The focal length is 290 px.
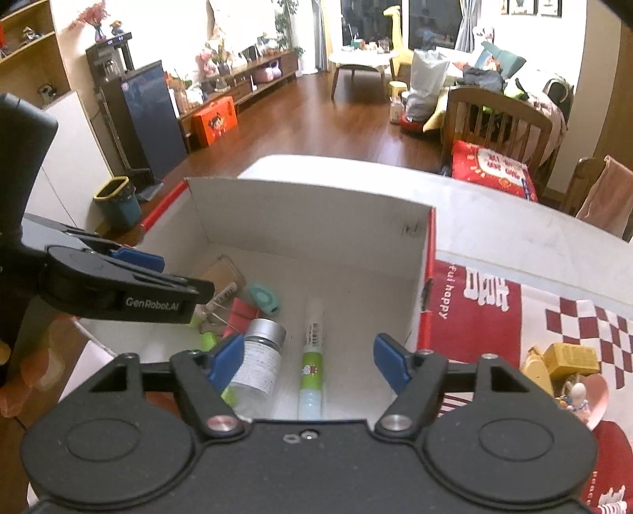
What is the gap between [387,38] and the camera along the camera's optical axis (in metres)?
3.23

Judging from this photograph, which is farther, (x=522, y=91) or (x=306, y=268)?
(x=522, y=91)

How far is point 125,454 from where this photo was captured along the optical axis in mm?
40

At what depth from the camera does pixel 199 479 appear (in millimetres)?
39

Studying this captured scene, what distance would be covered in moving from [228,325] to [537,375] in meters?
0.32

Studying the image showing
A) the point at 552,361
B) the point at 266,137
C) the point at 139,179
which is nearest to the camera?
the point at 552,361

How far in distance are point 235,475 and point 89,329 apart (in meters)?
0.26

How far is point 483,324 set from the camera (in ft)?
0.92

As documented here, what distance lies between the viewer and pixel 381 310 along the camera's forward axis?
302 millimetres

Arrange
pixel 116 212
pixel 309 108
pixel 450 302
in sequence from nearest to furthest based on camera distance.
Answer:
pixel 450 302 → pixel 116 212 → pixel 309 108

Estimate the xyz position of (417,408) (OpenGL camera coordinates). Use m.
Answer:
(0.025, -0.033, -0.062)

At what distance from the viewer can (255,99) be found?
9.674ft

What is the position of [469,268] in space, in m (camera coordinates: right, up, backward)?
(0.197, 0.004, -0.331)

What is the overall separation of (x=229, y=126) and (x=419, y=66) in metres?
1.73

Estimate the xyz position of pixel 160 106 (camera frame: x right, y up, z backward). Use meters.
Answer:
(-1.098, 1.207, -1.707)

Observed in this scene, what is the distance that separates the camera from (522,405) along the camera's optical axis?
2.11 inches

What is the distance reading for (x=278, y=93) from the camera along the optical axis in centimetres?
314.1

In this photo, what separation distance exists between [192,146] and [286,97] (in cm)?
143.4

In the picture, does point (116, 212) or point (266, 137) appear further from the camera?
point (266, 137)

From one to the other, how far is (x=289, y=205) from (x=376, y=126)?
237.7 cm

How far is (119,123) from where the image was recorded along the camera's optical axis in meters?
1.54

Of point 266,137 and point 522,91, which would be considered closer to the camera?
point 522,91

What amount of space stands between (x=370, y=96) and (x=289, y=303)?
3.30 m
